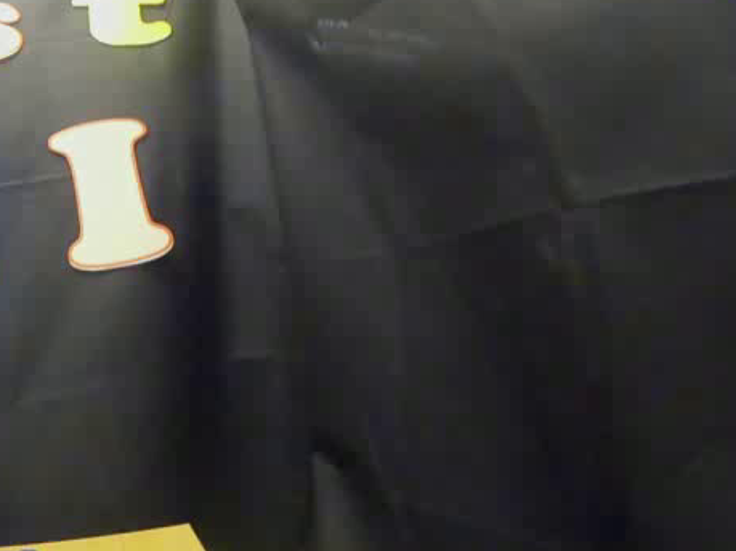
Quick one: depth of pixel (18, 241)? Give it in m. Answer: approximately 0.502m
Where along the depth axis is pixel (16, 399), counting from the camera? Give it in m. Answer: approximately 0.472m
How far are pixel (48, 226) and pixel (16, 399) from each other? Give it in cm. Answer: approximately 24.5cm
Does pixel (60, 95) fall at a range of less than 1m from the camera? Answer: yes
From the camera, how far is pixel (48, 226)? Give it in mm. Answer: approximately 524mm
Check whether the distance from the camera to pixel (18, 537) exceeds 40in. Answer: no
